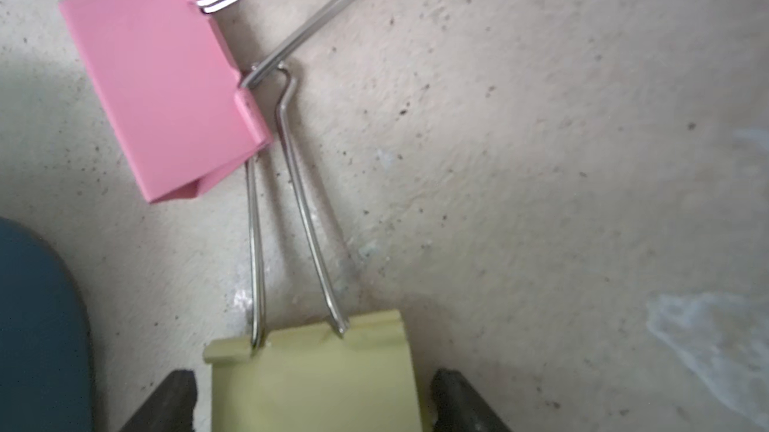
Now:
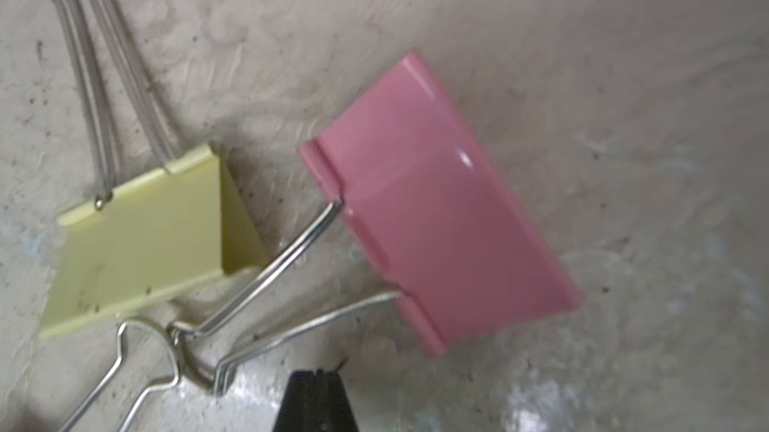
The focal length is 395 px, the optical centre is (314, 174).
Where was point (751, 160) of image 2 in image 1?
out of view
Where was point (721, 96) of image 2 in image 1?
out of view
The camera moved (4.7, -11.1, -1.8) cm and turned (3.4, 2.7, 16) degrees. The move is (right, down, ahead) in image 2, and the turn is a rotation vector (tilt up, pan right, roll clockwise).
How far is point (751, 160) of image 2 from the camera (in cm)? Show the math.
Match in image 1: out of view, so can't triangulate
Depth ≈ 8.2 cm
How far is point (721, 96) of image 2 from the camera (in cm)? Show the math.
Match in image 1: out of view, so can't triangulate
Depth ≈ 8.2 cm
